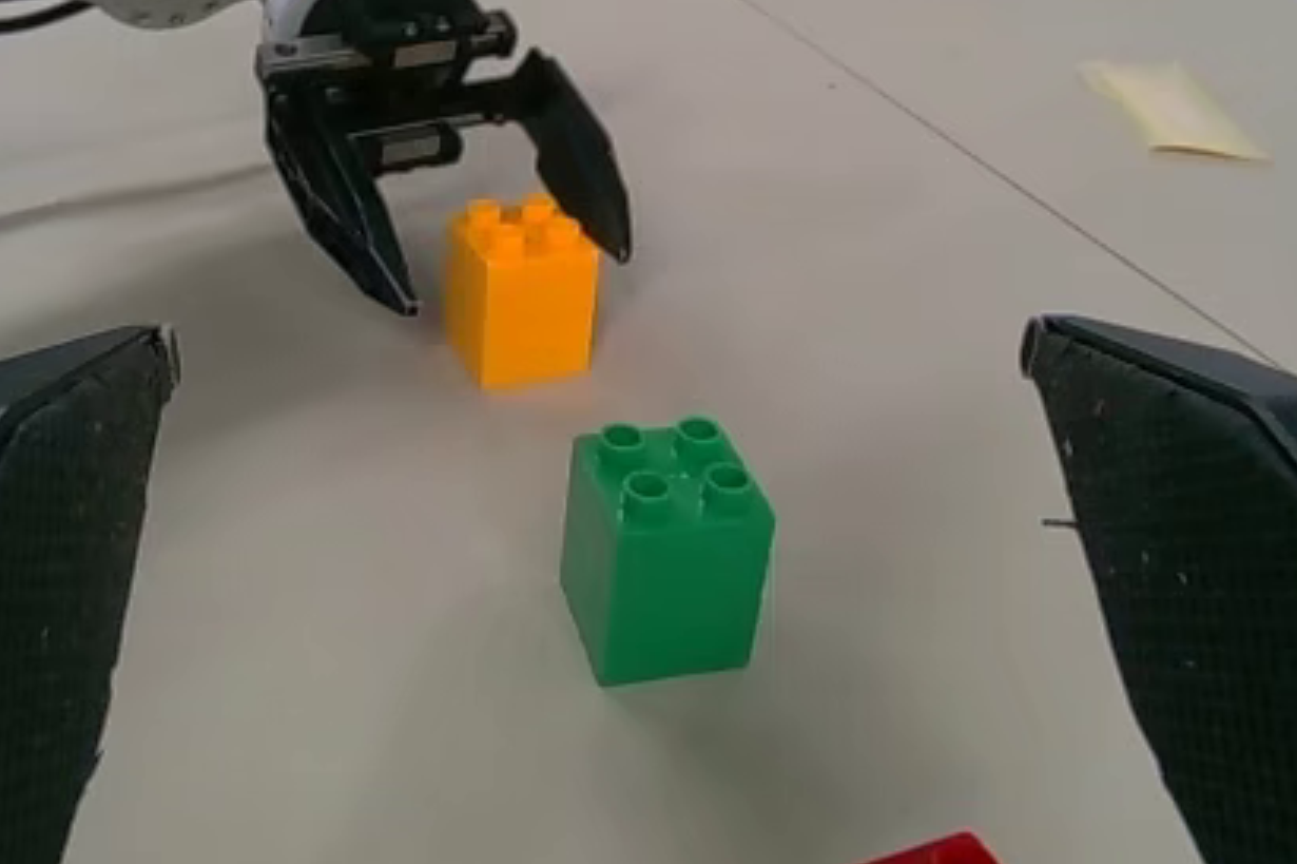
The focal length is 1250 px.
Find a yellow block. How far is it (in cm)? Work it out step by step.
Position in the image: (520, 264)
Opposite edges: (520, 207), (520, 384)
Span in the image = 384 - 207 = 177 px
Real span ≈ 4.7 cm
Distance from the camera = focal length * real span / span in the image = 1250 * 4.7 / 177 = 33.2 cm
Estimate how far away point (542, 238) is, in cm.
32.2
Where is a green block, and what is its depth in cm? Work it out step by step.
Position in the image: (669, 517)
Opposite edges: (657, 431), (677, 671)
Span in the image = sqrt((677 - 657)^2 + (671 - 431)^2) = 241 px
Real span ≈ 4.6 cm
Distance from the camera = focal length * real span / span in the image = 1250 * 4.6 / 241 = 23.9 cm
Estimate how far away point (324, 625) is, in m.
0.247
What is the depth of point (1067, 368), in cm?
9.8
